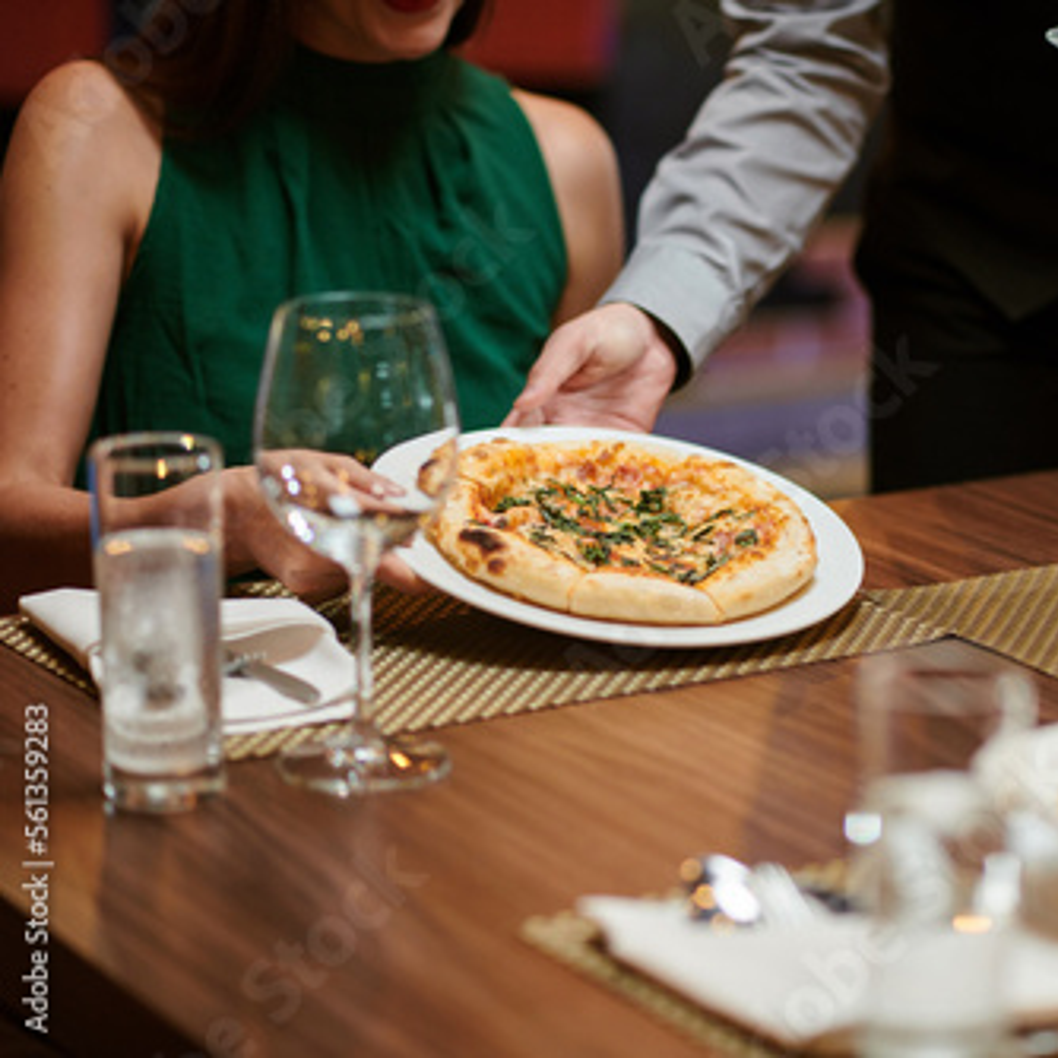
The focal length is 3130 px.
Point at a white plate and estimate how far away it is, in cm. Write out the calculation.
Pixel: (616, 631)
Opposite edges: (375, 467), (856, 587)
Apparent size = √((856 − 375)² + (587 − 467)²) = 496 px
True size ≈ 29.1 cm
Distance = focal length × true size / apparent size = 3130 × 29.1 / 496 = 183.6 cm
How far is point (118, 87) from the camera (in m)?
2.310
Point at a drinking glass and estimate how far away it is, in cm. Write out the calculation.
Pixel: (331, 483)
Opposite edges: (350, 293), (356, 793)
Apparent size = √((356 − 350)² + (793 − 293)²) = 500 px
True size ≈ 25.0 cm
Distance = focal length × true size / apparent size = 3130 × 25.0 / 500 = 156.5 cm
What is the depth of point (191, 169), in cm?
235.2
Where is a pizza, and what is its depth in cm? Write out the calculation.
Pixel: (622, 530)
Opposite edges: (419, 486), (815, 555)
Apparent size = √((815 − 419)² + (555 − 486)²) = 402 px
True size ≈ 24.3 cm
Distance = focal length × true size / apparent size = 3130 × 24.3 / 402 = 189.2 cm
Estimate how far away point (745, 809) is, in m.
1.544
